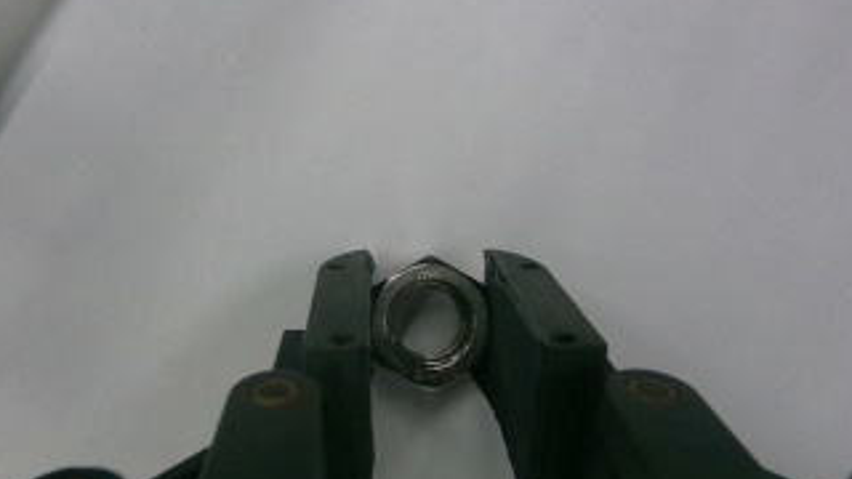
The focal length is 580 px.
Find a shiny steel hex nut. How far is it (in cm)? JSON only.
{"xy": [424, 278], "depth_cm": 9.4}
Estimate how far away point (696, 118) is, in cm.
11.7
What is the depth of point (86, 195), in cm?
11.5
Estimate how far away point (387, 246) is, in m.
0.115
